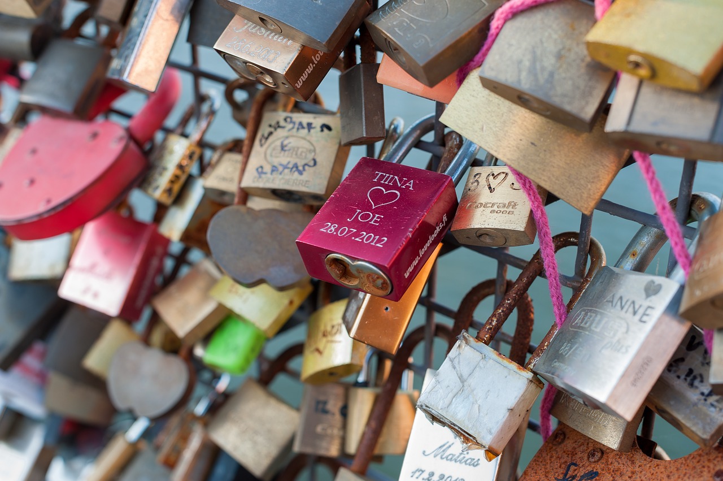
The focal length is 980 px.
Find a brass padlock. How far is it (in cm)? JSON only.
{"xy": [538, 144], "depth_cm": 25.3}
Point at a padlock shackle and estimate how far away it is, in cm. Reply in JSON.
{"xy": [390, 396], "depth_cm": 34.9}
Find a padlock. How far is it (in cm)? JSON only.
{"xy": [491, 373], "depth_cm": 25.9}
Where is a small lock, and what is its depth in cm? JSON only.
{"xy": [178, 155], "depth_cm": 39.5}
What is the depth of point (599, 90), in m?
0.234
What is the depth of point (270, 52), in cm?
27.7
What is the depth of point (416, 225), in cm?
26.3
